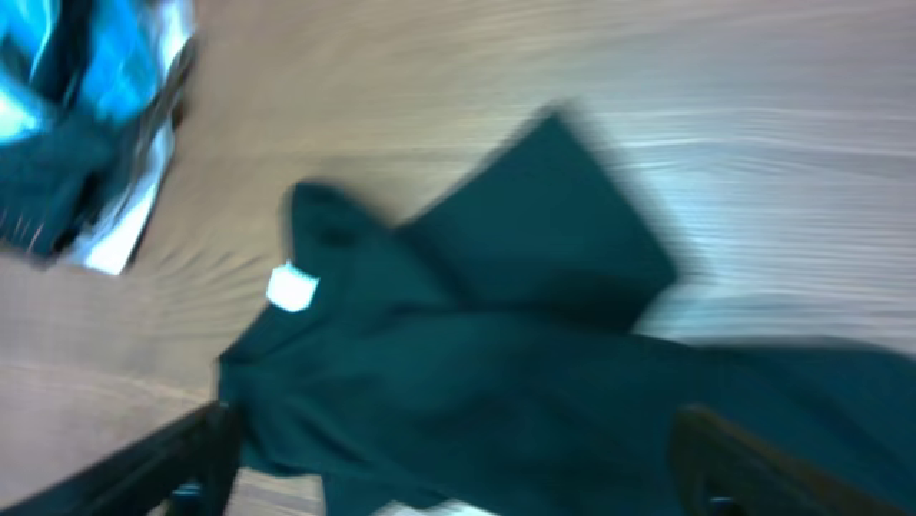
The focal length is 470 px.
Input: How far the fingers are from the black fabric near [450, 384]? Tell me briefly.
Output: 22.0 centimeters away.
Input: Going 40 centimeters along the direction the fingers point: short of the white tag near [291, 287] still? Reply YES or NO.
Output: NO.
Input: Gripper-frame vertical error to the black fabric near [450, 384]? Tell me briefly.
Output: Go 13.5 centimeters down.
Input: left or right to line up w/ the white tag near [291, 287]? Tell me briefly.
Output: Left, that's it.
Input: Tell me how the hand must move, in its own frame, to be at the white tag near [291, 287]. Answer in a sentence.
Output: The gripper should go 13.1 centimeters left, 10.5 centimeters down and 25.4 centimeters forward.
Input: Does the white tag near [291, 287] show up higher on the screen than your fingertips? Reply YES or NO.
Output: YES.
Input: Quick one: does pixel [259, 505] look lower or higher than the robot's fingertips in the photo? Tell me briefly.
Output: Pixel [259, 505] is lower in the photo.
